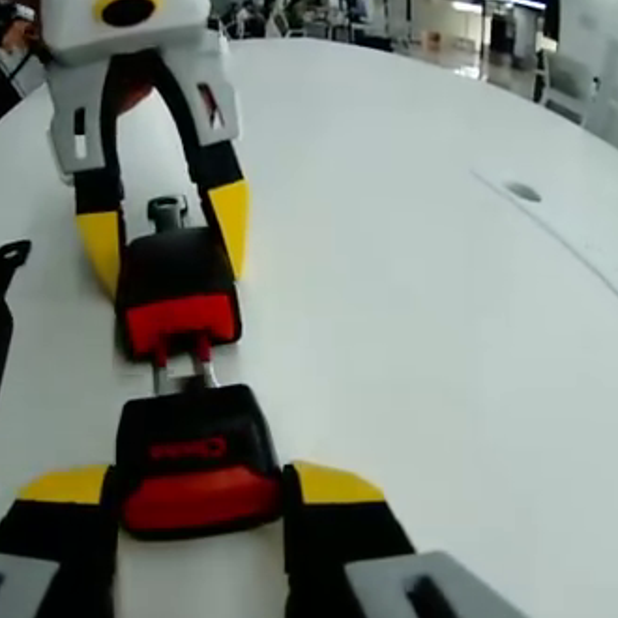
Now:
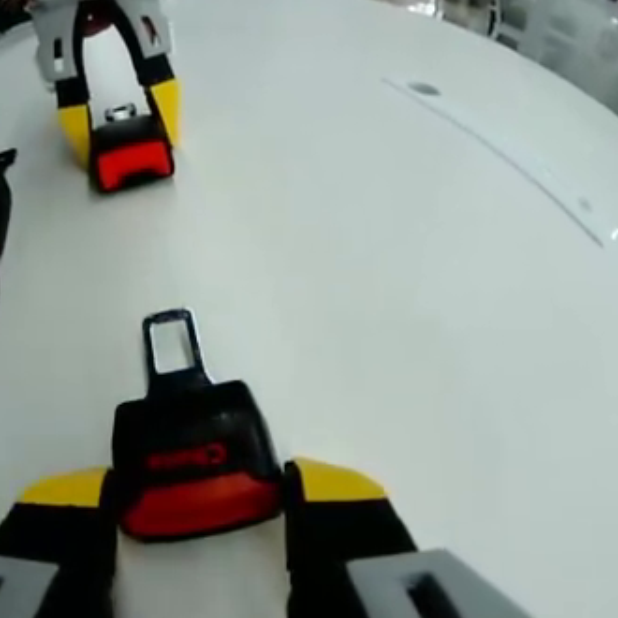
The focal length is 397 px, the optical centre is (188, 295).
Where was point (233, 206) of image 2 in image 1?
[312, 395]
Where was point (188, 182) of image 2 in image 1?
[250, 342]
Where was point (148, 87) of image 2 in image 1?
[205, 189]
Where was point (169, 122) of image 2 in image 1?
[232, 245]
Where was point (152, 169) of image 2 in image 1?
[203, 326]
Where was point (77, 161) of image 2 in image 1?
[102, 286]
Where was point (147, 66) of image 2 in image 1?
[203, 157]
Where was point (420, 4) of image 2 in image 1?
[465, 67]
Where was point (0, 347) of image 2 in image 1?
out of view
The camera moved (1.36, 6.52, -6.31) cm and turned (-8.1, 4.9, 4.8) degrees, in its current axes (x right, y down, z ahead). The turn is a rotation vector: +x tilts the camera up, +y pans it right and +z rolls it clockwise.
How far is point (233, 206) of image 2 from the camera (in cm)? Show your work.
In image 1: (312, 395)
Lens distortion: too large to triangulate
Depth by eye ≈ 22.1 cm
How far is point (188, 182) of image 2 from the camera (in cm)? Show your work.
In image 1: (250, 342)
Lens distortion: small
Corrected for the turn = (250, 342) rotated by (8.1, -4.9, -4.8) degrees = (217, 282)
Shift in y = 282 - 182 = 100 px
Pixels from centre = 282 - 295 = -13 px
Depth = (focal length * move down - pixels from centre * move ahead) / shift = (397 * 6.52 - (-13) * (-6.31)) / 100 = (2588.44 - 82.03) / 100 = 2506.41 / 100 = 25.1 cm
